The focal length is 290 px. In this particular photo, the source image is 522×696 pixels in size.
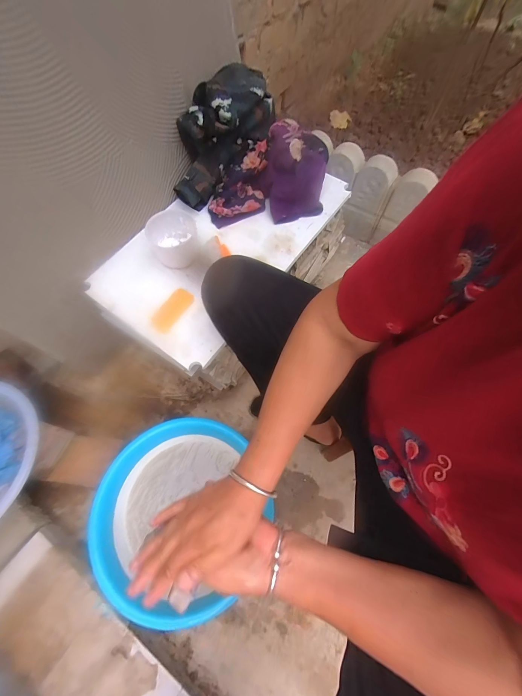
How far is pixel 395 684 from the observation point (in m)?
0.256

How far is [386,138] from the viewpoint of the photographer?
1069mm

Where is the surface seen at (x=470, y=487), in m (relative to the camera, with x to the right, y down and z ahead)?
(0.169, 0.112, 0.235)

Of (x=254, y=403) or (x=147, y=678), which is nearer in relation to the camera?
(x=147, y=678)

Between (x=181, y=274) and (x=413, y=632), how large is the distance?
655 mm

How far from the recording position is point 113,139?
57.1 centimetres

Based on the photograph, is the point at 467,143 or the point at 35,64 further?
the point at 467,143

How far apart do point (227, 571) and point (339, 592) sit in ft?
0.369

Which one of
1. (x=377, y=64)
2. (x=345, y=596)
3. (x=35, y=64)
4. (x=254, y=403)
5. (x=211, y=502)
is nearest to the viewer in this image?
(x=345, y=596)

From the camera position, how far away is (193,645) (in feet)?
1.833

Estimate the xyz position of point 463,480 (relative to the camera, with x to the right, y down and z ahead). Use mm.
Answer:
(167, 110, 242)

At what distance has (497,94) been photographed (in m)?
1.117

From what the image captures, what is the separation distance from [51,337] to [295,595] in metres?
0.708

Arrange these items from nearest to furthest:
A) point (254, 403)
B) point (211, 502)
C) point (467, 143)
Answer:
point (211, 502) → point (254, 403) → point (467, 143)

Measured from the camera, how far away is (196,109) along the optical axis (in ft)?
1.966

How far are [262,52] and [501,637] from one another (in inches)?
52.19

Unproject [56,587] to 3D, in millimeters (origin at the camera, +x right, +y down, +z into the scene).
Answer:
(-360, 421, 516)

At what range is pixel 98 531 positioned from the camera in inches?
20.84

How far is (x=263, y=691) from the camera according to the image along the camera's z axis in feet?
1.747

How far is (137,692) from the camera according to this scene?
18.51 inches

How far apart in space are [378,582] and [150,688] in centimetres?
47.6

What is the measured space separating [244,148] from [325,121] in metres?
0.663
